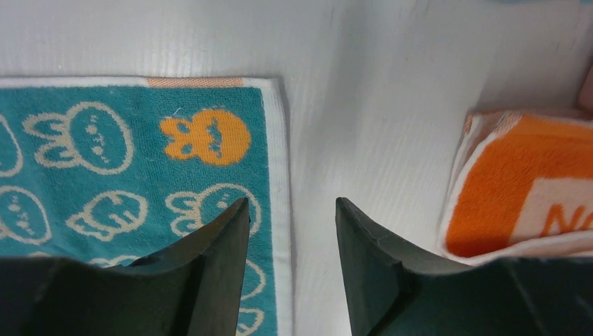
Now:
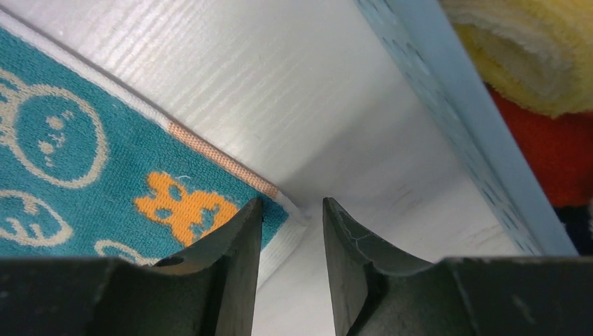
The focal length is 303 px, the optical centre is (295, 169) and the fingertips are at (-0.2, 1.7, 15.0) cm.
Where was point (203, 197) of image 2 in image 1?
[200, 118]
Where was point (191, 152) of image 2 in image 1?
[170, 90]
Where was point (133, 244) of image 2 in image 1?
[186, 187]
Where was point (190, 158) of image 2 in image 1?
[173, 94]
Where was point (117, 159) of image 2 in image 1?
[135, 127]
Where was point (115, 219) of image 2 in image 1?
[163, 174]
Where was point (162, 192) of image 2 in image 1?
[176, 133]
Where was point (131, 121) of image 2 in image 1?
[126, 94]
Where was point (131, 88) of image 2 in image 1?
[115, 73]
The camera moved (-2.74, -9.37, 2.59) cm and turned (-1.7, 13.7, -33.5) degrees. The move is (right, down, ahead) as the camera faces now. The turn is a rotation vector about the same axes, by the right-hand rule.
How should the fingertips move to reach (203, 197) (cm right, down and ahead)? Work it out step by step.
In image 1: (200, 118)
Lens distortion: small
Corrected for the turn = (200, 118) rotated by (1.7, -13.7, 33.5) degrees = (169, 33)
Parallax in y = 33 − 197 = -164 px
Pixels from centre = 33 − 169 = -136 px
Depth = (focal length × move down − pixels from centre × move ahead) ÷ parallax = (303 × (-9.37) − (-136) × 2.59) ÷ (-164) = (-2839.11 − (-352.24)) ÷ (-164) = -2486.87 ÷ (-164) = 15.2 cm
Right of the camera = (x − centre x) × depth ÷ focal length = (203 − 295) × 15.2 ÷ 303 = -4.6 cm
Down from the camera = (y − centre y) × depth ÷ focal length = (197 − 169) × 15.2 ÷ 303 = 1.4 cm
From the fingertips = (right, down, depth) − fingertips = (-4.6, 1.4, 15.2) − (-0.2, 1.7, 15.0) = (-4.4, -0.3, 0.2) cm
Would the fingertips close on that exact spot? maybe
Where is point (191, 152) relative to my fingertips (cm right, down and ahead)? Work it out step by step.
In image 1: (170, 90)
Lens distortion: small
Corrected for the turn = (170, 90) rotated by (1.7, -13.7, 33.5) degrees = (157, -14)
Parallax in y = -14 − 152 = -166 px
Pixels from centre = -14 − 169 = -183 px
Depth = (focal length × move down − pixels from centre × move ahead) ÷ parallax = (303 × (-9.37) − (-183) × 2.59) ÷ (-166) = (-2839.11 − (-473.97)) ÷ (-166) = -2365.14 ÷ (-166) = 14.2 cm
Right of the camera = (x − centre x) × depth ÷ focal length = (191 − 295) × 14.2 ÷ 303 = -4.9 cm
Down from the camera = (y − centre y) × depth ÷ focal length = (152 − 169) × 14.2 ÷ 303 = -0.8 cm
From the fingertips = (right, down, depth) − fingertips = (-4.9, -0.8, 14.2) − (-0.2, 1.7, 15.0) = (-4.7, -2.5, -0.8) cm
Would the fingertips close on that exact spot? no
